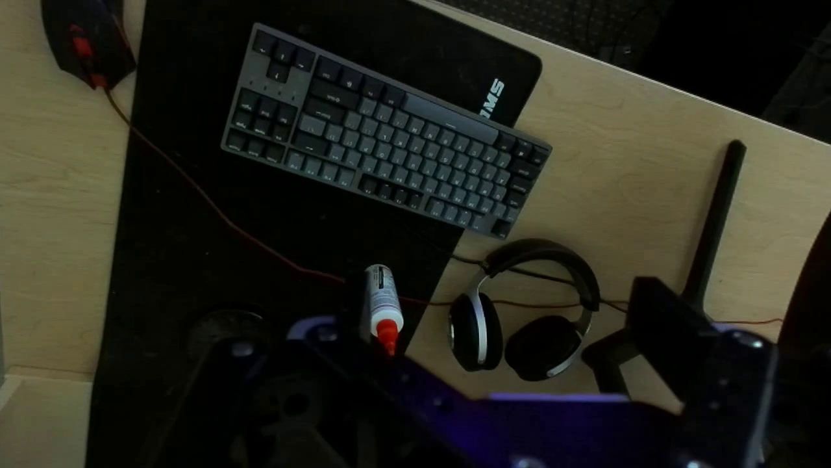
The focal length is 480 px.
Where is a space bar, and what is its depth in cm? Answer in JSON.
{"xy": [417, 106], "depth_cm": 52.0}
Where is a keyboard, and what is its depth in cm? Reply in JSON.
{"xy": [330, 122], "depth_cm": 51.5}
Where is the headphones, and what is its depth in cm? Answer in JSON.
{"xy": [543, 346], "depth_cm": 70.3}
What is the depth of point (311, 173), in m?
0.535
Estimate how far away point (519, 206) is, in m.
0.589
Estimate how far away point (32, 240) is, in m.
0.543
